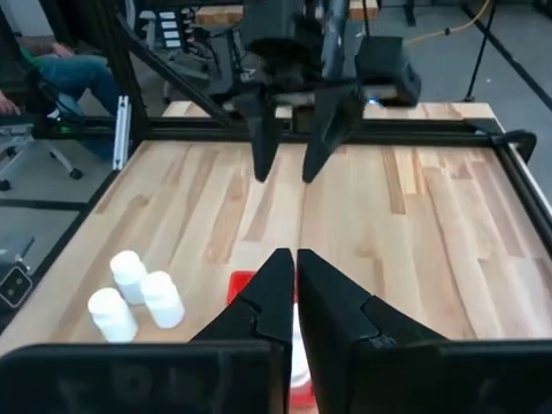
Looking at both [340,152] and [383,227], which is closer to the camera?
[383,227]

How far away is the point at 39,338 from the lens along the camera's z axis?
473 mm

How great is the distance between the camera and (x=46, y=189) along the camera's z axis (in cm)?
207.1

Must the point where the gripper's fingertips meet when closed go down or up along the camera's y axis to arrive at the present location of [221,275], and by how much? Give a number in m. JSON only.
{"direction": "down", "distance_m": 0.081}

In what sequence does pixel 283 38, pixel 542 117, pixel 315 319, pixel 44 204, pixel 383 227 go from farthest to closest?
1. pixel 542 117
2. pixel 44 204
3. pixel 383 227
4. pixel 283 38
5. pixel 315 319

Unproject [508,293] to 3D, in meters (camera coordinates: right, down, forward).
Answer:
(0.301, 0.112, 0.490)

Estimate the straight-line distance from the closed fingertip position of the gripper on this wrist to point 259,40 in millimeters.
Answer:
242

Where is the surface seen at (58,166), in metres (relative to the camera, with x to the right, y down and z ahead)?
(-1.330, -0.250, 2.234)

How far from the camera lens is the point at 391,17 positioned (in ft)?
13.696

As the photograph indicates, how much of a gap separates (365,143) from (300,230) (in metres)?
0.279

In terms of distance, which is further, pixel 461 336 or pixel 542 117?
pixel 542 117

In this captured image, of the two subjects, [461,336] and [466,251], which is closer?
[461,336]

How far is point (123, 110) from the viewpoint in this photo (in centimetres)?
76.1

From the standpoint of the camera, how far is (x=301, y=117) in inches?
13.83

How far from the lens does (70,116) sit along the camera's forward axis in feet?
2.854

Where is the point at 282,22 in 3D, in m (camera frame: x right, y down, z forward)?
(0.005, -0.140, 0.282)

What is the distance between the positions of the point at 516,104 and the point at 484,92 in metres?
0.245

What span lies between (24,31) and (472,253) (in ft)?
14.053

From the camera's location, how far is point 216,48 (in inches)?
68.76

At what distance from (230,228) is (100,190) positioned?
0.287 metres

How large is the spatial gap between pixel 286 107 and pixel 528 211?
0.474 meters

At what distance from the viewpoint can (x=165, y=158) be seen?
77.5cm

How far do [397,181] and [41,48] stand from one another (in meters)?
2.405

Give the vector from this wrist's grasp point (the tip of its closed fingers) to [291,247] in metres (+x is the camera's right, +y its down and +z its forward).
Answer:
(0.016, 0.044, 0.462)

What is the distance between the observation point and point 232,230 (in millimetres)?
606

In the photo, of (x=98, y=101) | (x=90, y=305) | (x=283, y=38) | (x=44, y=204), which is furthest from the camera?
(x=98, y=101)

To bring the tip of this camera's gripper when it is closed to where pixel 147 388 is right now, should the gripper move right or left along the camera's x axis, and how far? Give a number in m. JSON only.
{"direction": "left", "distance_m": 0.019}
